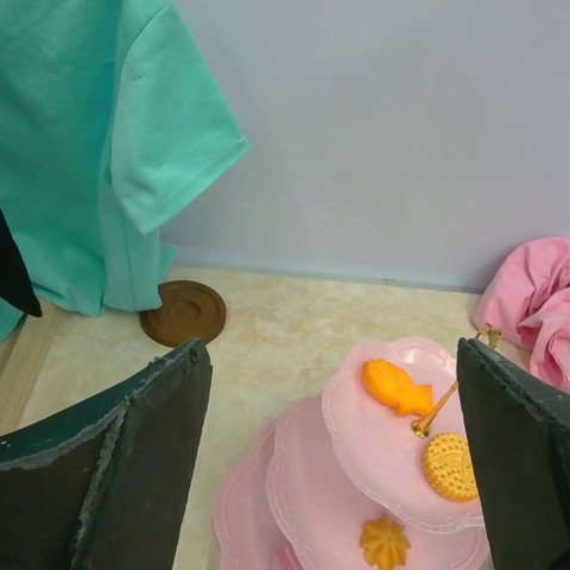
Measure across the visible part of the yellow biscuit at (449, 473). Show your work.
Real size ≈ 4.5 cm
Edge pixels: (441, 435), (455, 501)
Size in pixels = √((455 - 441)² + (501 - 435)²) = 67 px
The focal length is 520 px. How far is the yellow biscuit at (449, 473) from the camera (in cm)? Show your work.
Depth = focal length · real size / size in pixels = 520 · 4.5 / 67 = 34.9 cm
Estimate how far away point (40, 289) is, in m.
0.58
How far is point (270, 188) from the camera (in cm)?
71.0
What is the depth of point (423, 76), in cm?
62.5
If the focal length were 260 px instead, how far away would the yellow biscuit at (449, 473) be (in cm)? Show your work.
Depth = focal length · real size / size in pixels = 260 · 4.5 / 67 = 17.5 cm
